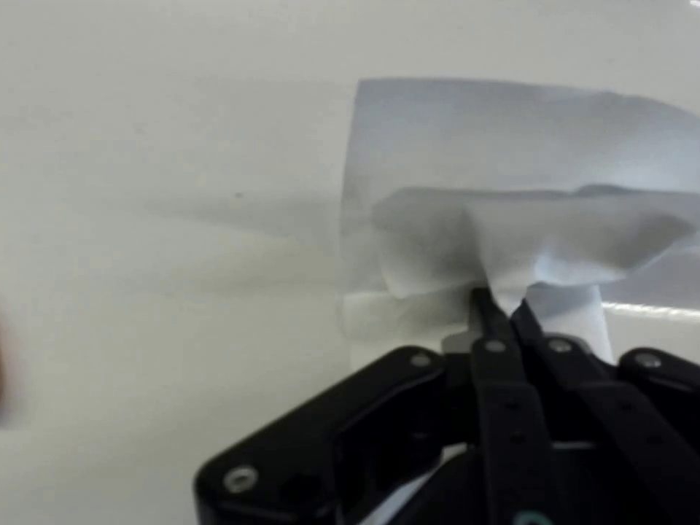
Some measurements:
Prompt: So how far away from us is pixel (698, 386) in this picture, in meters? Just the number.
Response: 0.104

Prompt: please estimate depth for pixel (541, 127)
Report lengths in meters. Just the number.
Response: 0.150

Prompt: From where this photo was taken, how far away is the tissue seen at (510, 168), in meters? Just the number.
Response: 0.152

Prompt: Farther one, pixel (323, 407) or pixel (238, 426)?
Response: pixel (238, 426)

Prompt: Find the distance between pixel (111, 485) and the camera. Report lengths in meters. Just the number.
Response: 0.170

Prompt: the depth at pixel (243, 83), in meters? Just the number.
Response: 0.162

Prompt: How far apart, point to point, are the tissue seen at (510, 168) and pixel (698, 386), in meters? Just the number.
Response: 0.076

